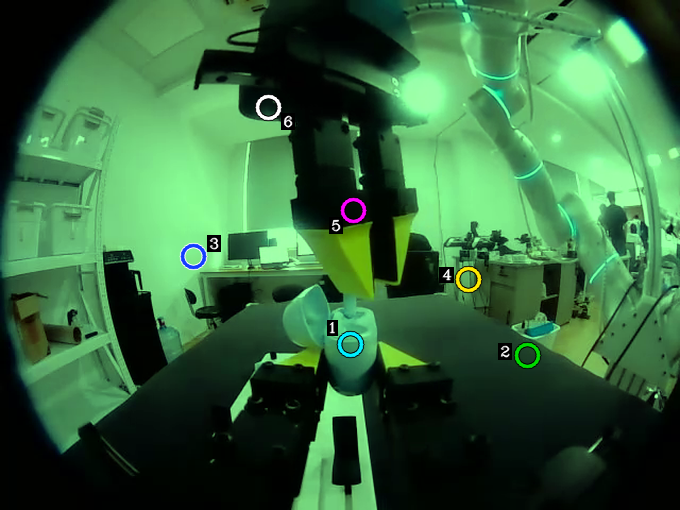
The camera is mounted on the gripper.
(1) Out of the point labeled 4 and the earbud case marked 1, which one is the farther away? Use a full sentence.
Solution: In this photo, of the point labeled 4 and the earbud case marked 1, the more distant one is the point labeled 4.
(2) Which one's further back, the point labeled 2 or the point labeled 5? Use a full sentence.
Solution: Between the point labeled 2 and the point labeled 5, the object deeper in the scene is the point labeled 2.
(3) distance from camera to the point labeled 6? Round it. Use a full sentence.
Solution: The image puts the point labeled 6 at a depth of 11 cm.
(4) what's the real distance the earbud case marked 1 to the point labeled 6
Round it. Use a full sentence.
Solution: Between the earbud case marked 1 and the point labeled 6, the distance is 14 cm.
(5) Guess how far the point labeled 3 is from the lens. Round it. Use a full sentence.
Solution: The point labeled 3 has a depth from the camera of 202 cm.
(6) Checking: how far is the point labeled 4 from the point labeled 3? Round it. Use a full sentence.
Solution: The straight-line distance between the point labeled 4 and the point labeled 3 is 307 cm.
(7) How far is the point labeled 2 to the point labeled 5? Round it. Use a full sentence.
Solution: The Euclidean distance from the point labeled 2 to the point labeled 5 measures 38 cm.
